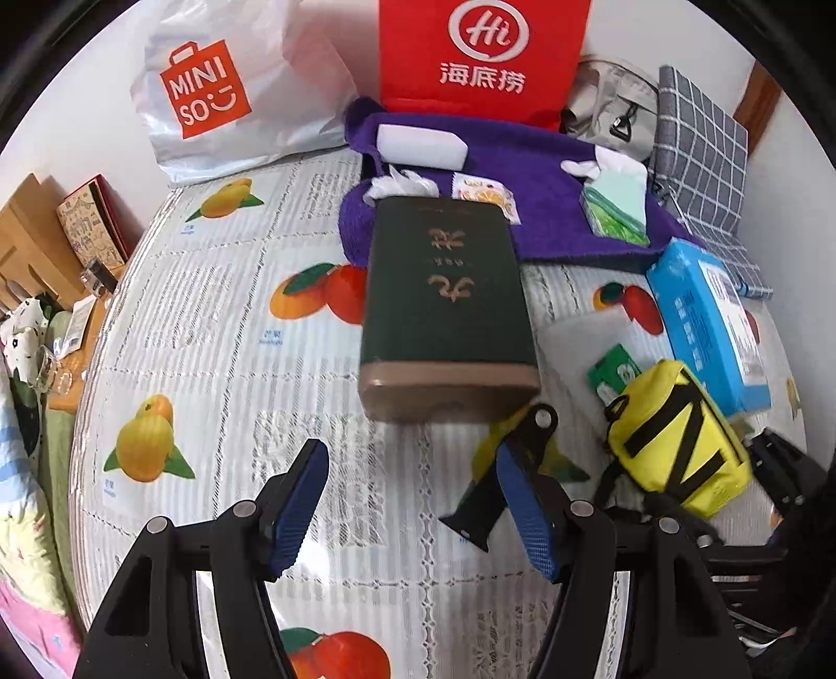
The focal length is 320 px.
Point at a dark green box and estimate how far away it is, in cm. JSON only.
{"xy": [444, 308], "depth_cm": 13.9}
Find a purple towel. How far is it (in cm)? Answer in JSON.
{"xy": [528, 173], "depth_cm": 29.4}
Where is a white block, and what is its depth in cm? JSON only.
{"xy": [424, 144], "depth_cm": 24.9}
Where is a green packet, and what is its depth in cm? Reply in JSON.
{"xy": [617, 209], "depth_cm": 23.6}
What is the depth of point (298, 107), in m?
0.223
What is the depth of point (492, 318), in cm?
13.9
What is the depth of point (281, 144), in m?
0.254
